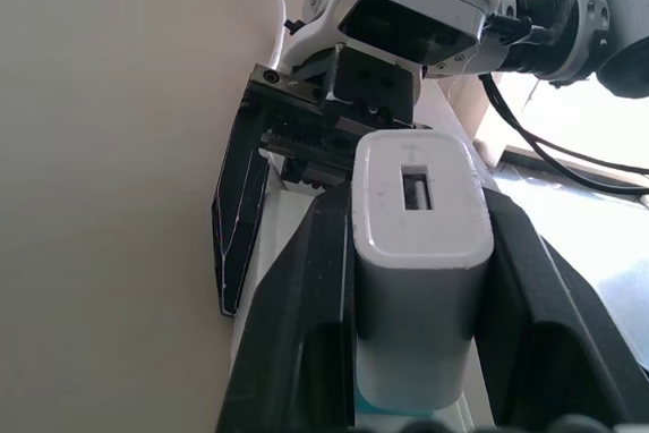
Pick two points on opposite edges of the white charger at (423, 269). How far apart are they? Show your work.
Actual span ≈ 5.6 cm
Edges: (419, 129), (428, 410)
Apparent span = √((428 - 419)² + (410 - 129)²) = 281 px
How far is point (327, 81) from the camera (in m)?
0.167
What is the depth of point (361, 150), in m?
0.091
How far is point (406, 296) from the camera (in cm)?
7.1
